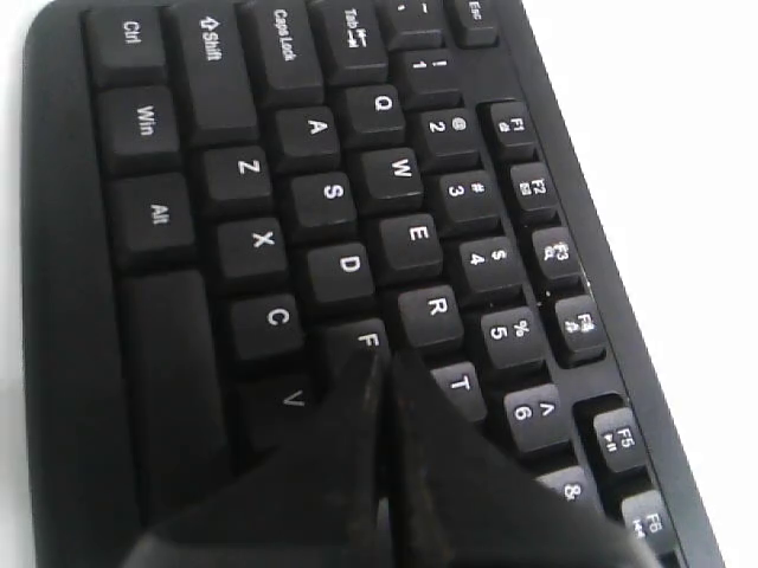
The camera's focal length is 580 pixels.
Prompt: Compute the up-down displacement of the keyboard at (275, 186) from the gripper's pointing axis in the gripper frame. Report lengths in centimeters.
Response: up: 4.0

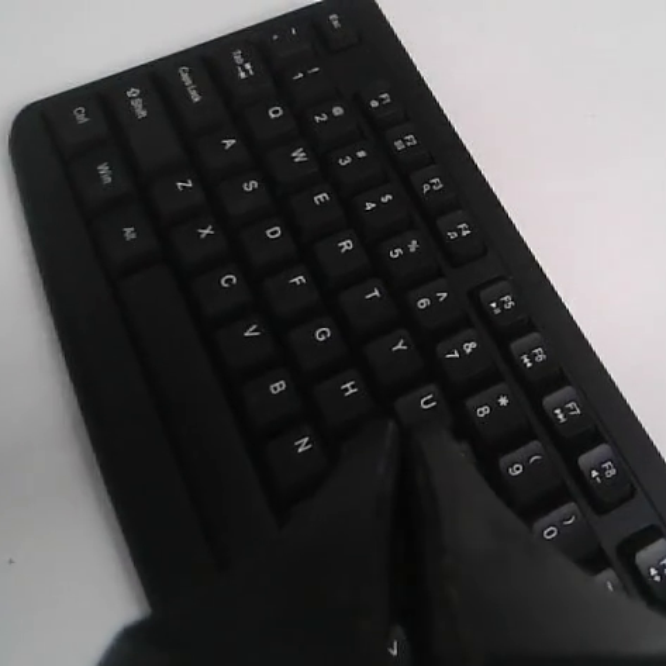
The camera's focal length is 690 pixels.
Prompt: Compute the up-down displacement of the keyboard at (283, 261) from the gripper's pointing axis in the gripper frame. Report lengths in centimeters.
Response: up: 1.1

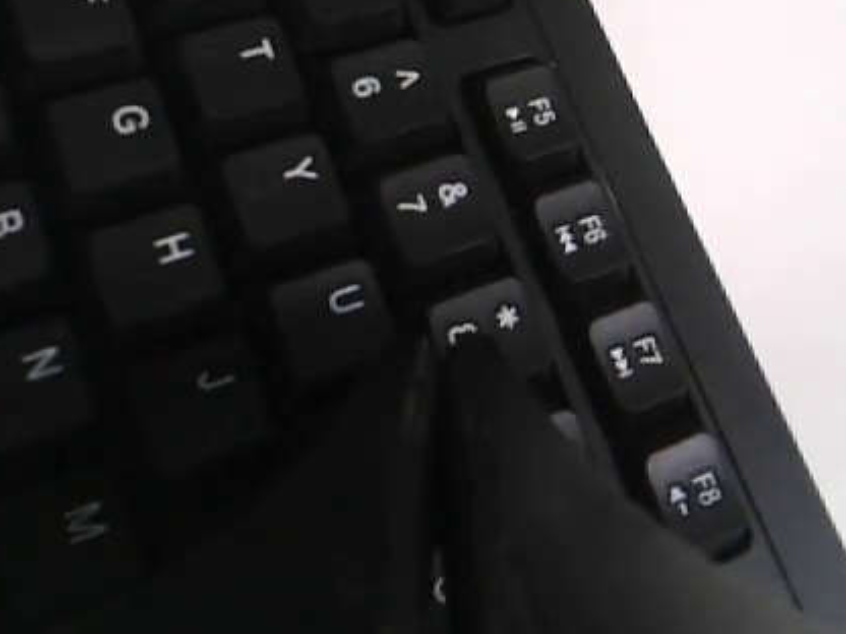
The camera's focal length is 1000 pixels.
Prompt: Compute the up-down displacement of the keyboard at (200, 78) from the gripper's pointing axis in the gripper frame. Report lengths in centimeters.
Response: up: 3.8

